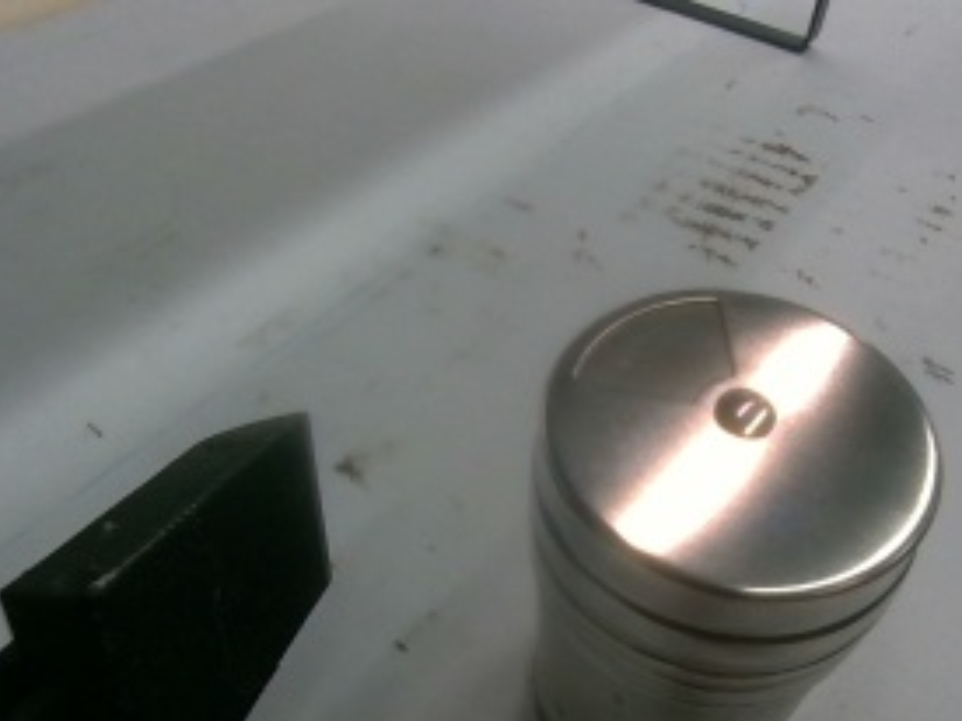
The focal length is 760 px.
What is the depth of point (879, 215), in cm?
23.5
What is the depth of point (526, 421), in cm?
17.3
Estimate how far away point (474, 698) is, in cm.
13.3
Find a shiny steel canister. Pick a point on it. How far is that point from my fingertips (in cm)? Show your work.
Where the fingertips would meet: pixel (661, 464), depth ≈ 11.2 cm
Shiny steel canister: pixel (736, 460), depth ≈ 7.0 cm
Ahead = object depth - fingertip depth = 7.0 - 11.2 = -4.2 cm
Right of the fingertips ≈ 0.3 cm
Down from the fingertips ≈ -0.3 cm
Straight-line distance = √(ahead² + right² + down²) = √((-4.2)² + 0.3² + (-0.3)²) = 4.2 cm
